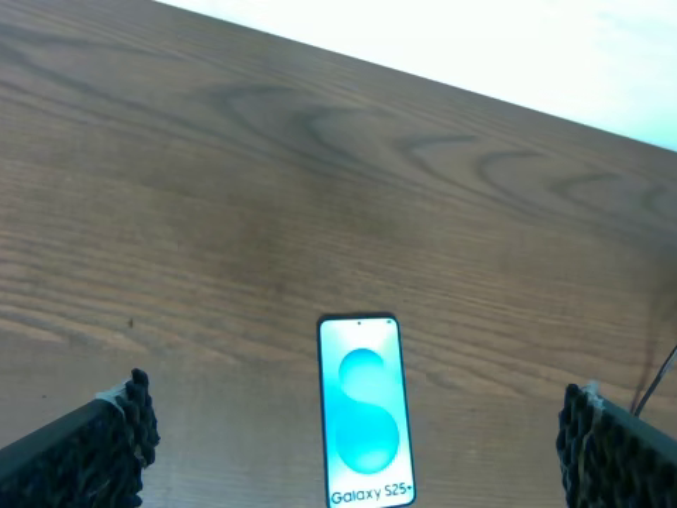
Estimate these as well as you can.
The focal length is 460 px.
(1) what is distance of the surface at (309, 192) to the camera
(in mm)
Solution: Around 451 mm
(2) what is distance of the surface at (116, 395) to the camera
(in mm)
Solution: Around 91 mm
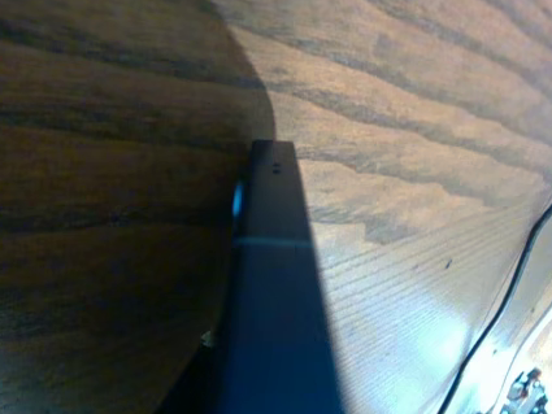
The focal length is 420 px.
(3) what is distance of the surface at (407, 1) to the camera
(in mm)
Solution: Around 92 mm
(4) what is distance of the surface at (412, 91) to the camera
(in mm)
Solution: Around 109 mm
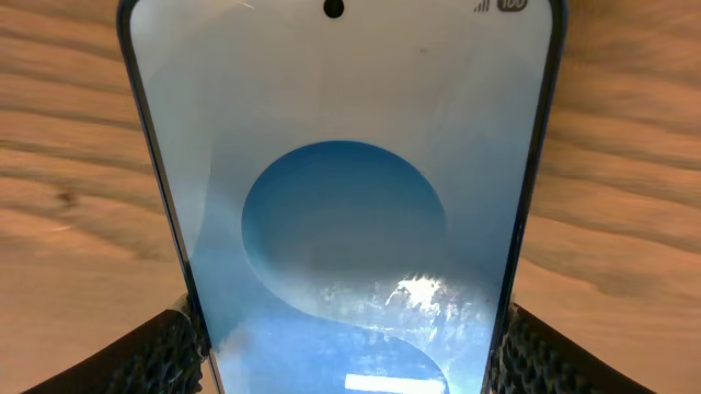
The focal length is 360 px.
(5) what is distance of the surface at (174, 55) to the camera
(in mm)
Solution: Around 63 mm
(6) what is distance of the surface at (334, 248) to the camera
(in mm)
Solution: Around 77 mm
